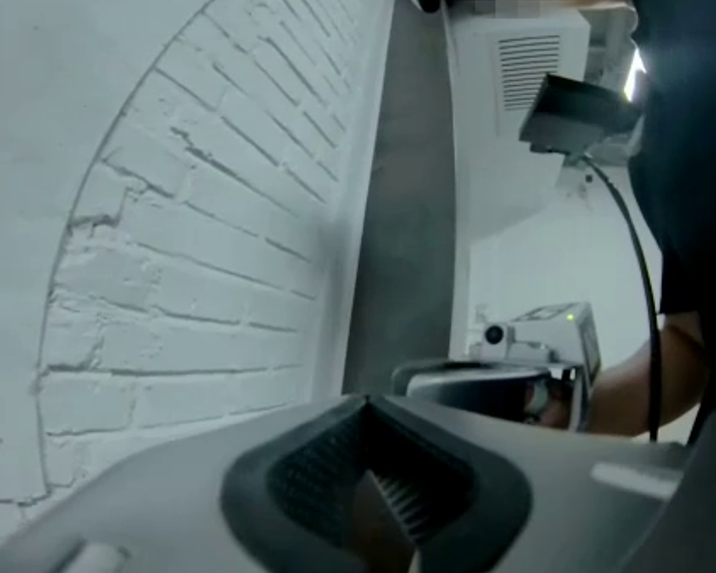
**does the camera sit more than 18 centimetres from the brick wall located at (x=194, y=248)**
yes

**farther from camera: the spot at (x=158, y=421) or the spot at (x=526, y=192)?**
the spot at (x=526, y=192)

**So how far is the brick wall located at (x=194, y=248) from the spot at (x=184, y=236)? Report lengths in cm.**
approx. 1.8 centimetres

